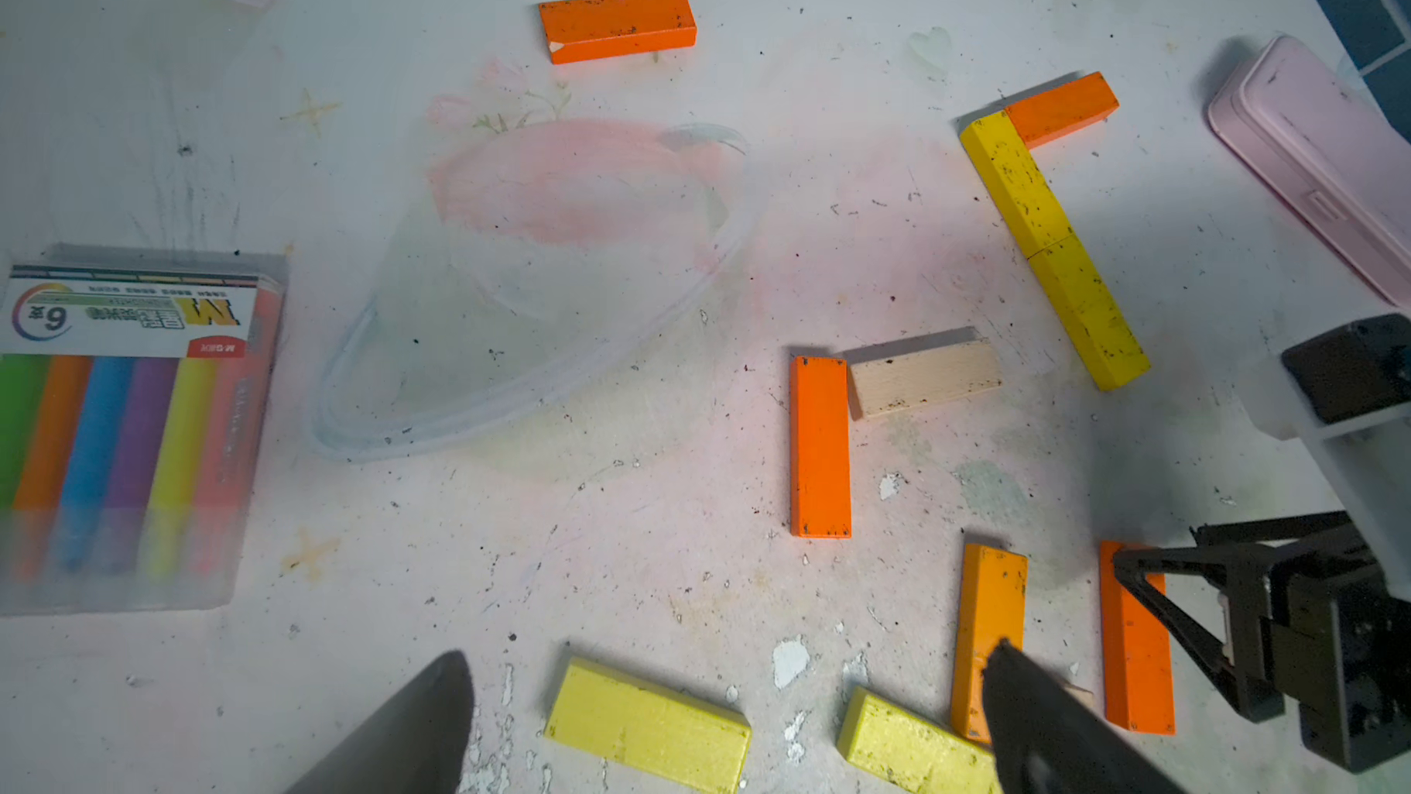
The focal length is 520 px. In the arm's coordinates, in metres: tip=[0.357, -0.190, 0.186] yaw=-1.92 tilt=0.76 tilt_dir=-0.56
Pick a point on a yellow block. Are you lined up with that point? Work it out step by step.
Yellow block: at (621, 718)
Going straight down, the gripper lands at: (663, 561)
Error right in the picture ≈ -0.018 m
Error up in the picture ≈ -0.060 m
Picture right, in the arm's axes = (cos(yaw), sin(yaw)) = (cos(-1.92), sin(-1.92)) = (-0.342, -0.940)
Picture up, in the arm's axes = (-sin(yaw), cos(yaw)) = (0.940, -0.342)
Move = error right × picture right + error up × picture up = -0.018 × (-0.342, -0.940) + (-0.060) × (0.940, -0.342) = (-0.050, 0.037) m
Goal = tip + move = (0.357, -0.190) + (-0.050, 0.037) = (0.307, -0.153) m
Distance to move = √((-0.050)² + 0.037²) = 0.062 m
Lined up (within 0.02 m)? 0.062 ≥ 0.02, so no
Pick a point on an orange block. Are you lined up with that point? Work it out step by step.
Orange block: at (627, 24)
Going straight down, the gripper lands at: (663, 561)
Error right in the picture ≈ -0.031 m
Error up in the picture ≈ 0.284 m
Picture right, in the arm's axes = (cos(yaw), sin(yaw)) = (cos(-1.92), sin(-1.92)) = (-0.342, -0.940)
Picture up, in the arm's axes = (-sin(yaw), cos(yaw)) = (0.940, -0.342)
Move = error right × picture right + error up × picture up = -0.031 × (-0.342, -0.940) + 0.284 × (0.940, -0.342) = (0.278, -0.068) m
Goal = tip + move = (0.357, -0.190) + (0.278, -0.068) = (0.635, -0.258) m
Distance to move = √(0.278² + (-0.068)²) = 0.286 m
Lined up (within 0.02 m)? 0.286 ≥ 0.02, so no
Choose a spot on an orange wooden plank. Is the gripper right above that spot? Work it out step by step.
Orange wooden plank: at (1138, 641)
Going straight down, the gripper lands at: (663, 561)
Error right in the picture ≈ 0.251 m
Error up in the picture ≈ -0.041 m
Picture right, in the arm's axes = (cos(yaw), sin(yaw)) = (cos(-1.92), sin(-1.92)) = (-0.342, -0.940)
Picture up, in the arm's axes = (-sin(yaw), cos(yaw)) = (0.940, -0.342)
Move = error right × picture right + error up × picture up = 0.251 × (-0.342, -0.940) + (-0.041) × (0.940, -0.342) = (-0.124, -0.222) m
Goal = tip + move = (0.357, -0.190) + (-0.124, -0.222) = (0.233, -0.412) m
Distance to move = √((-0.124)² + (-0.222)²) = 0.254 m
Lined up (within 0.02 m)? 0.254 ≥ 0.02, so no
